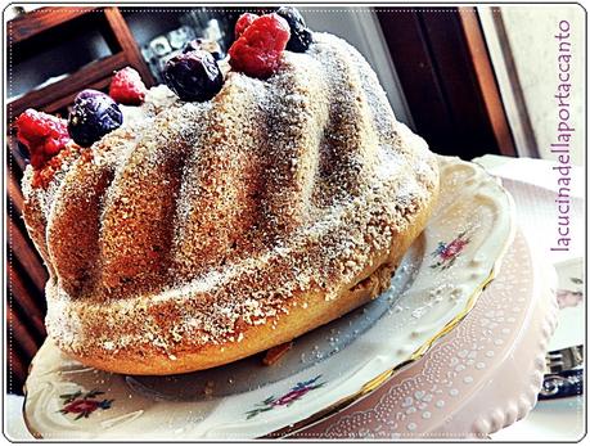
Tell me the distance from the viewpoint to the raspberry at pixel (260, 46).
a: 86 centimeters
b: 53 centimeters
b
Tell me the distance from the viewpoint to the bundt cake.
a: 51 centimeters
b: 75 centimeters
a
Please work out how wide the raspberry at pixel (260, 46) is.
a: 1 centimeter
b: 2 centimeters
b
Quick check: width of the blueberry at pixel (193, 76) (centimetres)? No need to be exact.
3 centimeters
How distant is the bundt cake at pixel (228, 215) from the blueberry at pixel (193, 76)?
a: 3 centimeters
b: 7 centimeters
b
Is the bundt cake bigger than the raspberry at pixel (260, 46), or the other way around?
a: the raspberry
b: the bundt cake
b
